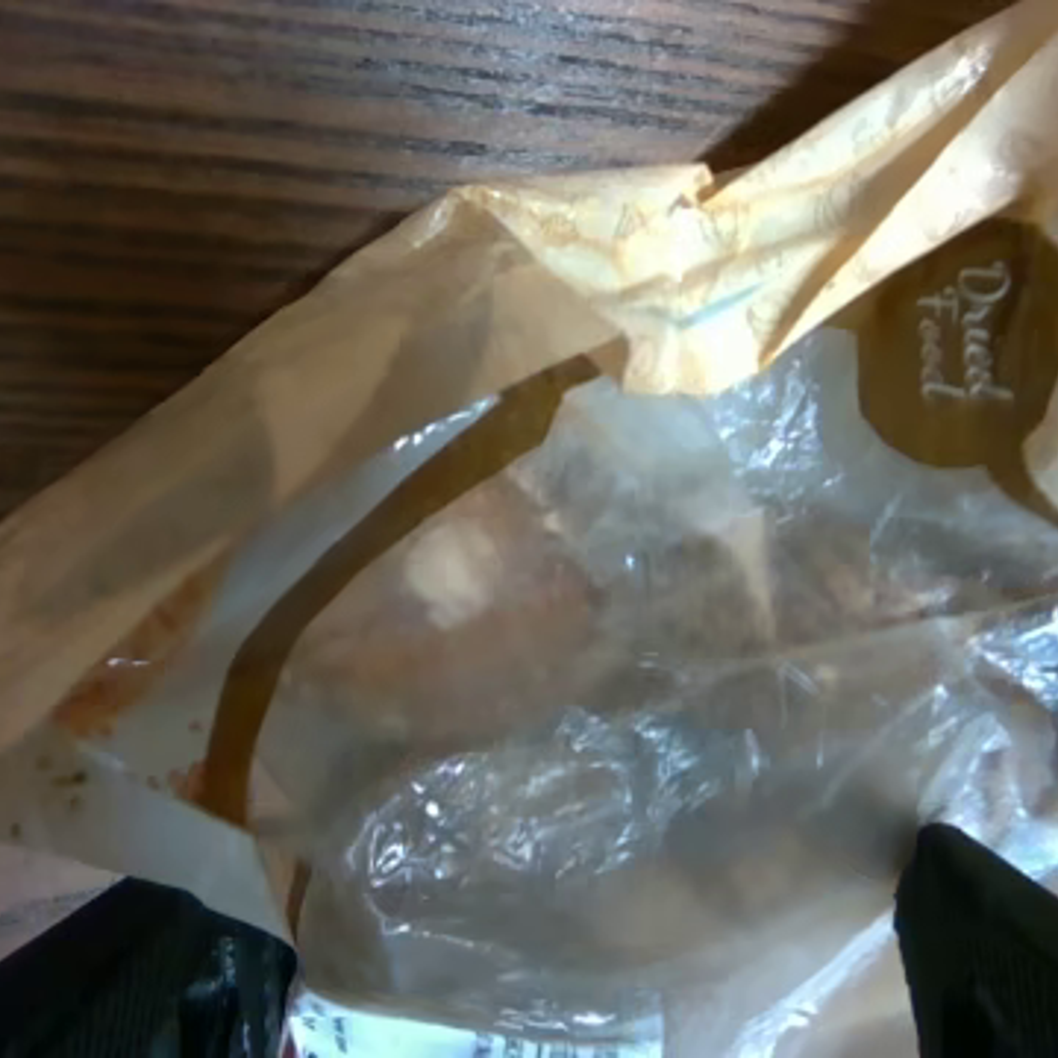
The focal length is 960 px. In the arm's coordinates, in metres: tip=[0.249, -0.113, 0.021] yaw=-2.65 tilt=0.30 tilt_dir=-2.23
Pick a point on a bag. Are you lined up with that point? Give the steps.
Bag: at (827, 559)
Where the gripper would land: (572, 847)
Offset right in the image ≈ 0.032 m
Offset up in the image ≈ 0.026 m
Image right, in the arm's axes = (cos(yaw), sin(yaw)) = (cos(-2.65), sin(-2.65)) = (-0.882, -0.472)
Image up, in the arm's axes = (-sin(yaw), cos(yaw)) = (0.472, -0.882)
Move = offset right × image right + offset up × image up = 0.032 × (-0.882, -0.472) + 0.026 × (0.472, -0.882) = (-0.016, -0.038) m
New position = tip + move = (0.249, -0.113) + (-0.016, -0.038) = (0.233, -0.151) m
Distance to move = √((-0.016)² + (-0.038)²) = 0.041 m
Lined up (within 0.02 m)? 0.041 ≥ 0.02, so no
